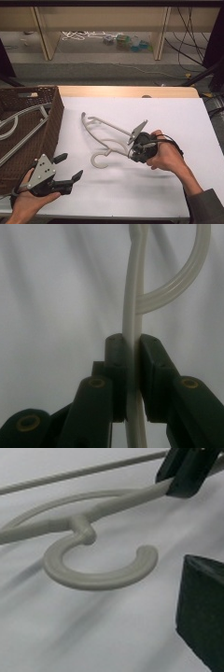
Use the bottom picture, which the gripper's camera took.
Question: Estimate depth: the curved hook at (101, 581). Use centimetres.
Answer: around 19.7 centimetres

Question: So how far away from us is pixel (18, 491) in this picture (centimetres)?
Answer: around 36.6 centimetres

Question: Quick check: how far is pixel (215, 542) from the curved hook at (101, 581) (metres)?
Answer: around 0.163 metres

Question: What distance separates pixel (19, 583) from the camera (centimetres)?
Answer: around 26.9 centimetres

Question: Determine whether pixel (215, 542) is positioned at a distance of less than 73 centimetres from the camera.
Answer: yes

